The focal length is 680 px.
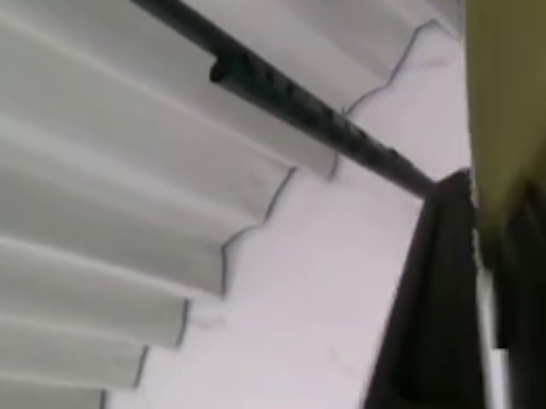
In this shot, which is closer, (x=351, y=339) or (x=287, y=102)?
(x=287, y=102)

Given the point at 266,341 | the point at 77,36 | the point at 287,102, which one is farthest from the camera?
the point at 266,341

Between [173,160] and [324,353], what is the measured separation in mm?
497

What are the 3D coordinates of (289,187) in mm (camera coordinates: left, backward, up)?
(-47, -1620, 39)

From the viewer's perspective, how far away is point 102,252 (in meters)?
1.46

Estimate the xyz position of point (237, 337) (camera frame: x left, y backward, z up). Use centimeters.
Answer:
(7.1, -157.8, -30.3)

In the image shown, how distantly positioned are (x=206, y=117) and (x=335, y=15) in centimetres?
32.6

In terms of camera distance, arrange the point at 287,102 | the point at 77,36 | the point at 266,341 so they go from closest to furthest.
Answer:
the point at 287,102, the point at 77,36, the point at 266,341

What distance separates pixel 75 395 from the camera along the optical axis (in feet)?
5.73

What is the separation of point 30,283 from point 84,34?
0.54 m

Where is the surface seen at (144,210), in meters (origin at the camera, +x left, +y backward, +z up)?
(0.260, -1.516, -0.014)

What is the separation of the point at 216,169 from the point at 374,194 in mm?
342

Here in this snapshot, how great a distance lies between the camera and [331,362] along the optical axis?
1.35 m

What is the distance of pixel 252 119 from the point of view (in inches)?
54.19

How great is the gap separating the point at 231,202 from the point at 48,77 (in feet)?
1.59

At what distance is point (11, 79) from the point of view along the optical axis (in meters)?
1.21

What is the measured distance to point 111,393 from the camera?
1.82 metres

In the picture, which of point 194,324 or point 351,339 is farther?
point 194,324

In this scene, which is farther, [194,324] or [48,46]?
[194,324]

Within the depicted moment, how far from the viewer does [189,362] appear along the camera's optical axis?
1665 millimetres

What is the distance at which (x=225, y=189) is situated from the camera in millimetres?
1537

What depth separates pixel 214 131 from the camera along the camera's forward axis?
1430mm

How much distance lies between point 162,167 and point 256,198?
250 millimetres
